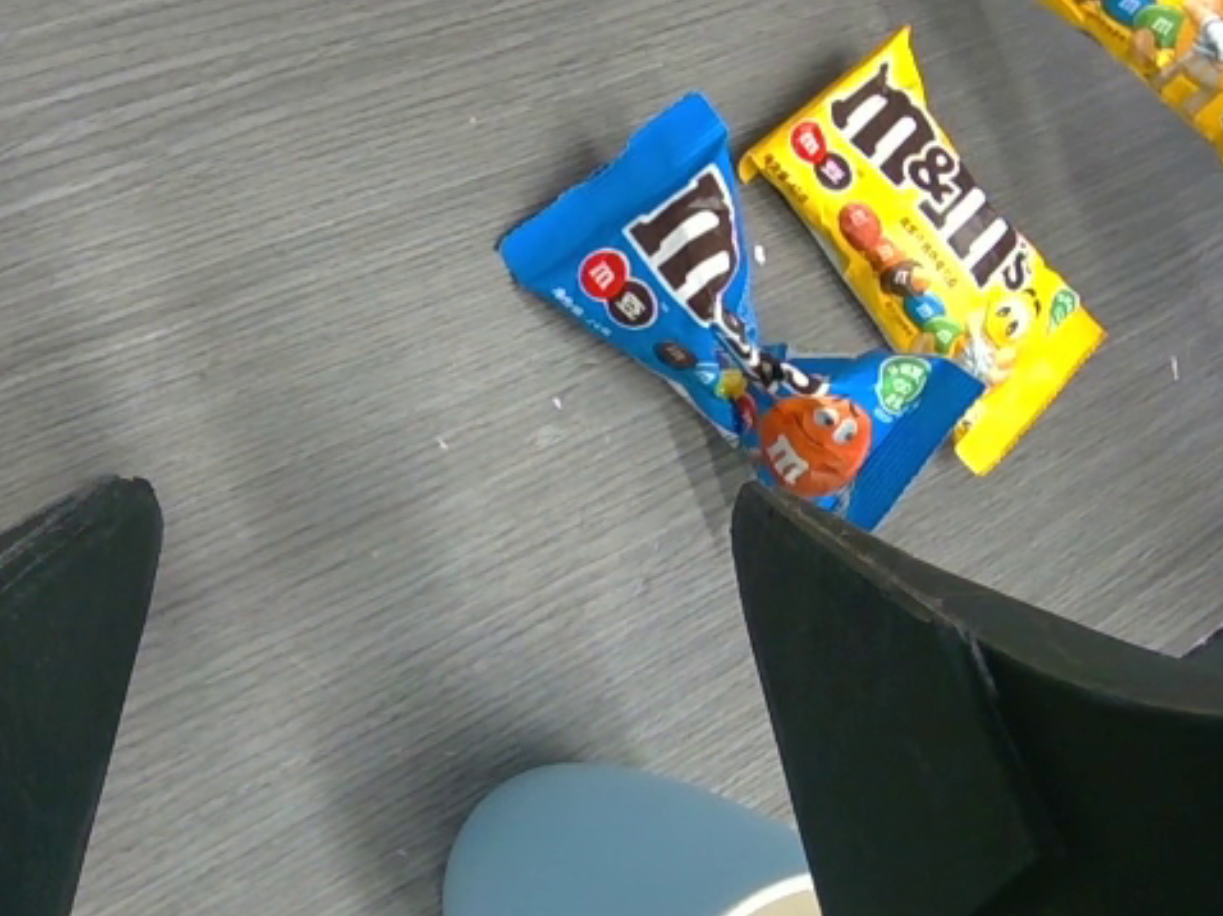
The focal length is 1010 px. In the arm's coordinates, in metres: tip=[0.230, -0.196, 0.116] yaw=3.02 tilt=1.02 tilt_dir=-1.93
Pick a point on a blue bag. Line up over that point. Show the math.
Blue bag: pixel (733, 326)
Where the gripper would land: (296, 493)
Offset right in the image ≈ 0.099 m
Offset up in the image ≈ 0.039 m
Image right, in the arm's axes = (cos(yaw), sin(yaw)) = (cos(3.02), sin(3.02)) = (-0.993, 0.121)
Image up, in the arm's axes = (-sin(yaw), cos(yaw)) = (-0.121, -0.993)
Move = offset right × image right + offset up × image up = 0.099 × (-0.993, 0.121) + 0.039 × (-0.121, -0.993) = (-0.103, -0.027) m
Goal = tip + move = (0.230, -0.196) + (-0.103, -0.027) = (0.127, -0.223) m
Length of the move = √((-0.103)² + (-0.027)²) = 0.106 m
Lined up before moving (within 0.02 m)? 0.106 ≥ 0.02, so no
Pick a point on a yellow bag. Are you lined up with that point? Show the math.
Yellow bag: pixel (924, 236)
Where the gripper would land: (296, 493)
Offset right in the image ≈ 0.175 m
Offset up in the image ≈ 0.071 m
Image right, in the arm's axes = (cos(yaw), sin(yaw)) = (cos(3.02), sin(3.02)) = (-0.993, 0.121)
Image up, in the arm's axes = (-sin(yaw), cos(yaw)) = (-0.121, -0.993)
Move = offset right × image right + offset up × image up = 0.175 × (-0.993, 0.121) + 0.071 × (-0.121, -0.993) = (-0.182, -0.049) m
Goal = tip + move = (0.230, -0.196) + (-0.182, -0.049) = (0.048, -0.245) m
Length of the move = √((-0.182)² + (-0.049)²) = 0.188 m
Lined up (within 0.02 m)? 0.188 ≥ 0.02, so no
